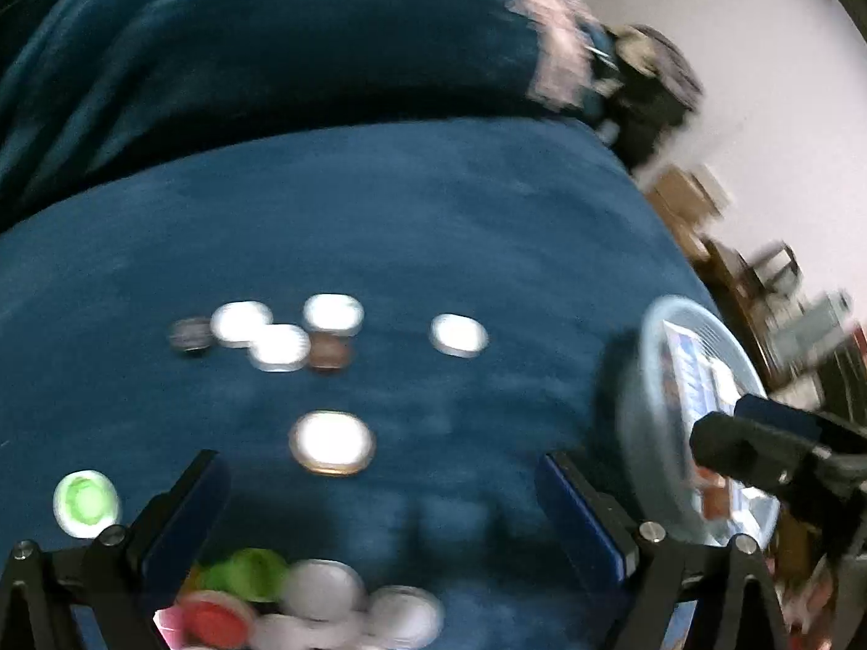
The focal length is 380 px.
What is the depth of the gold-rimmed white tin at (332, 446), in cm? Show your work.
True size ≈ 3.8 cm
Edges: (332, 411), (332, 475)
Size in the image = 475 - 411 = 64 px
Distance = focal length * true size / size in the image = 380 * 3.8 / 64 = 22.6 cm
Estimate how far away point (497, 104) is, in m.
0.476
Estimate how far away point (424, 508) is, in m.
0.216
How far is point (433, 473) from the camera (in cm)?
22.8
